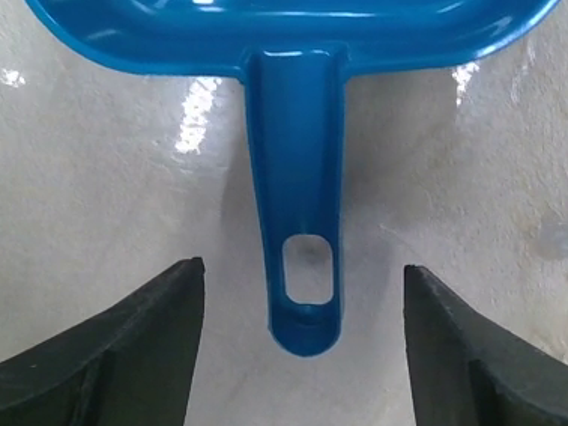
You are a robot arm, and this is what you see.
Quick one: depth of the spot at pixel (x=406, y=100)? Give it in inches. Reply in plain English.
The distance between the lens and the spot at pixel (x=406, y=100) is 5.8 inches.
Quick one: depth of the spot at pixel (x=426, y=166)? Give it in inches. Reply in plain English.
The distance between the lens and the spot at pixel (x=426, y=166) is 6.1 inches.
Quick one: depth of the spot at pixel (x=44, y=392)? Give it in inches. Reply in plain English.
The distance between the lens and the spot at pixel (x=44, y=392) is 2.9 inches.
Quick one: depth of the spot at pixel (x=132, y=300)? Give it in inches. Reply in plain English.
The distance between the lens and the spot at pixel (x=132, y=300) is 4.6 inches.
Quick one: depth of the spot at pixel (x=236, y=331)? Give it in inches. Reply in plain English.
The distance between the lens and the spot at pixel (x=236, y=331) is 7.4 inches.
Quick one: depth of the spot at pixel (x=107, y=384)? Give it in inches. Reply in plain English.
The distance between the lens and the spot at pixel (x=107, y=384) is 3.4 inches.
